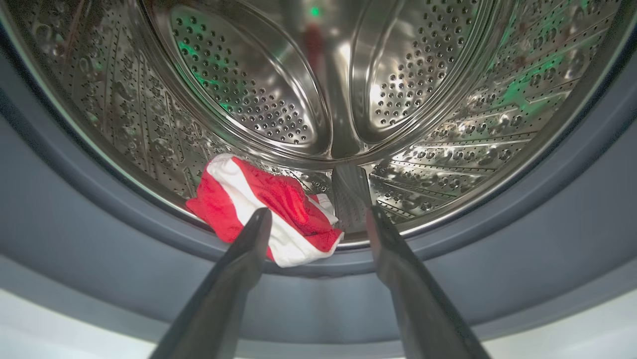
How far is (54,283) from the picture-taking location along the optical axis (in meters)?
0.112

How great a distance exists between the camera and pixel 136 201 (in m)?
0.177

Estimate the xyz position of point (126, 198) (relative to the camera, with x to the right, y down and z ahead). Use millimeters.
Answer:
(-141, 19, 172)

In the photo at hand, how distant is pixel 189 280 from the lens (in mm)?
165

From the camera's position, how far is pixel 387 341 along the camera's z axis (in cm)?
15.3

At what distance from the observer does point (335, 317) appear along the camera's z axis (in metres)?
0.167

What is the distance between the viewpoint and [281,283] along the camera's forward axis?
0.184 metres

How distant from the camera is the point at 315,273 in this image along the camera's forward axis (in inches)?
7.54

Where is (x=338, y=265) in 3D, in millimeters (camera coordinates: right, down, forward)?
(17, 73, 190)

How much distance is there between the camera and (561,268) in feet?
0.354

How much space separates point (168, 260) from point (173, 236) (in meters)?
0.020

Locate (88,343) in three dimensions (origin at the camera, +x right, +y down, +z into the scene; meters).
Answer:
(-0.119, 0.089, 0.115)

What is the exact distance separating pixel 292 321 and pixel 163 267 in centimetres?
9.7

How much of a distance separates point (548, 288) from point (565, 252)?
0.020 m

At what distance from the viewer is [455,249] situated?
0.527 ft
